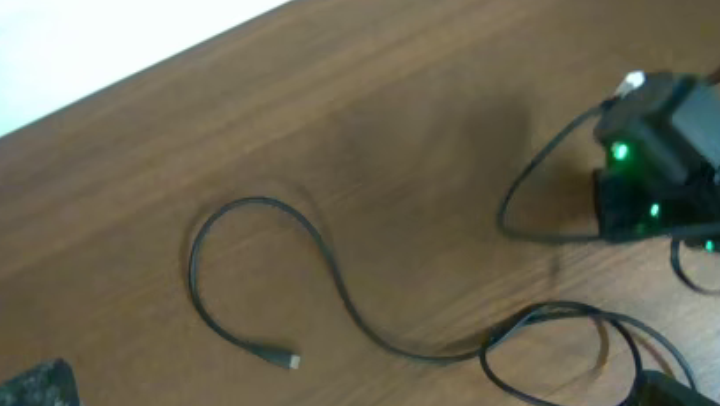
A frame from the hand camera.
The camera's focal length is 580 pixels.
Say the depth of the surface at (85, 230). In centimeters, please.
Approximately 56.4 cm.
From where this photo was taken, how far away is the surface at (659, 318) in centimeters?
Depth: 51.7 cm.
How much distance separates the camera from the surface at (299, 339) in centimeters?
It's 52.4 cm away.
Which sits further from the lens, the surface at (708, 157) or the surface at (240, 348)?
The surface at (240, 348) is further away.
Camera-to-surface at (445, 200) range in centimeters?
Somewhere near 56.0 cm.
